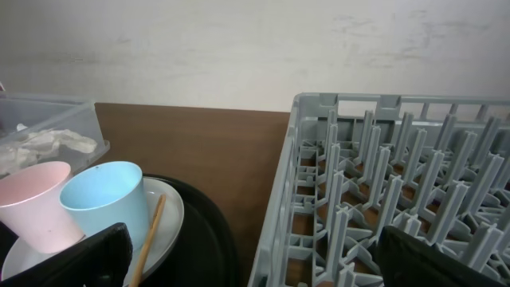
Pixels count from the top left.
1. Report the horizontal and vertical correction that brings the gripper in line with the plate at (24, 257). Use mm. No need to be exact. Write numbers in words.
Left by two hundred forty-seven millimetres, down by one hundred fifty-seven millimetres
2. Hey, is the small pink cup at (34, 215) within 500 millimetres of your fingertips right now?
Yes
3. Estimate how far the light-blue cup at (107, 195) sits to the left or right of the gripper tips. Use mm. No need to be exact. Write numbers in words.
Left by one hundred sixty-two millimetres
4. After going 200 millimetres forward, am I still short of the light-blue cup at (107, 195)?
No
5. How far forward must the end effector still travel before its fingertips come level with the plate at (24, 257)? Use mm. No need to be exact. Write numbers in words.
One hundred twenty-seven millimetres
